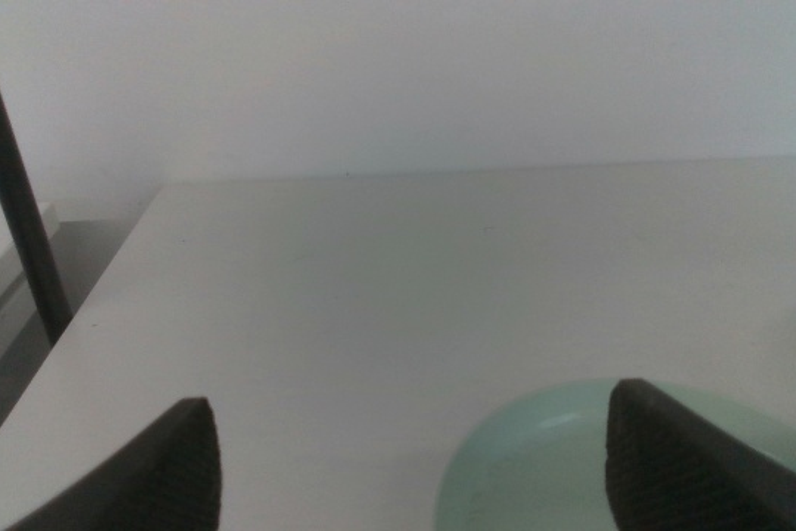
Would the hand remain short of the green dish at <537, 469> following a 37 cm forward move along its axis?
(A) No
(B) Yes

(A)

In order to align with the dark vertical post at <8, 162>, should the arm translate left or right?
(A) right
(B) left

(B)

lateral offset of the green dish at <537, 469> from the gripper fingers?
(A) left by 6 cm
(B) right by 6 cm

(B)

